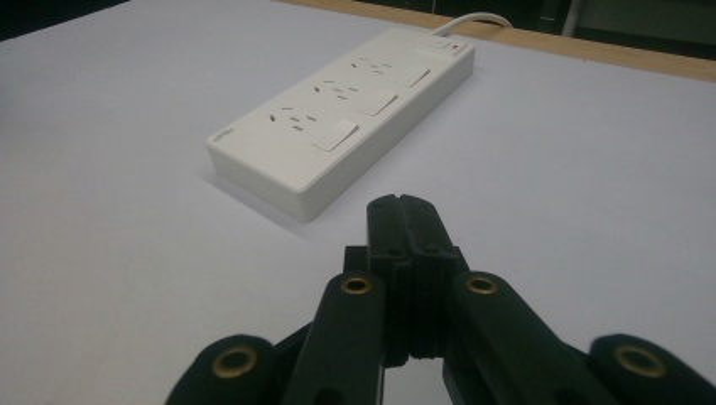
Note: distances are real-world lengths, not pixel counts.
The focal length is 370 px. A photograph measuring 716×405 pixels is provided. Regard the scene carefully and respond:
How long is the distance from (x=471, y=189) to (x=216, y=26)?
397 mm

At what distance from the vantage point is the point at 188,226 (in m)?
0.210

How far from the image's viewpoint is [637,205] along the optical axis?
20.4 centimetres

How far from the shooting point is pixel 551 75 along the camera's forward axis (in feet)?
1.035

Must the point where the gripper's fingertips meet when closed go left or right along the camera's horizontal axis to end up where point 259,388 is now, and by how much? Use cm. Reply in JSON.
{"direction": "left", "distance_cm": 2.3}

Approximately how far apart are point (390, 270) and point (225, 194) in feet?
0.581

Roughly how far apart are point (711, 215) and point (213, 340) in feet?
0.860

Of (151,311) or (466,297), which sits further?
(151,311)

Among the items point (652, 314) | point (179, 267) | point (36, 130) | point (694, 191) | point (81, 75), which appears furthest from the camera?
point (81, 75)

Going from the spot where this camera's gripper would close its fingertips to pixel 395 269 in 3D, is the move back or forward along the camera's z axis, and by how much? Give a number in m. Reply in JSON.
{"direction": "back", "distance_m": 0.037}

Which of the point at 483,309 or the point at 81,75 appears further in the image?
the point at 81,75

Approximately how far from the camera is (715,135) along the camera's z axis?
24.6 centimetres

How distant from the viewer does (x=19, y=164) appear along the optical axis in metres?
0.263

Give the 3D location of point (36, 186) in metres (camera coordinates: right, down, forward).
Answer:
(-0.215, -0.011, 0.244)

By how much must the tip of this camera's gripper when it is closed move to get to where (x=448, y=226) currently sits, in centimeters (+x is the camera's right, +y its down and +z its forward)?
(4.1, 0.7, 8.8)

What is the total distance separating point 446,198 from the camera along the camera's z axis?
21.7 centimetres

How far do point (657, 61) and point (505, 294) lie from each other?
1.399 ft

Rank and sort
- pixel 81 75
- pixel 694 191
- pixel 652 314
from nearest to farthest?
pixel 652 314, pixel 694 191, pixel 81 75

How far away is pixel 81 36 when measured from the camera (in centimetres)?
45.5

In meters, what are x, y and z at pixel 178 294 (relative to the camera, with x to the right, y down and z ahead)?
(-0.087, 0.045, 0.178)

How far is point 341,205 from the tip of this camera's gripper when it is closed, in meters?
0.106

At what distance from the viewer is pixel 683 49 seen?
1.422 m

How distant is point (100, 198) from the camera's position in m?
0.233

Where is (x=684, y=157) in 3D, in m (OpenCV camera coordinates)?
(0.207, -0.028, 0.231)

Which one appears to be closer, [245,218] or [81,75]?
[245,218]

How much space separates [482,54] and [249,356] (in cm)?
36.3

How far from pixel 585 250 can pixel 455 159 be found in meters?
0.093
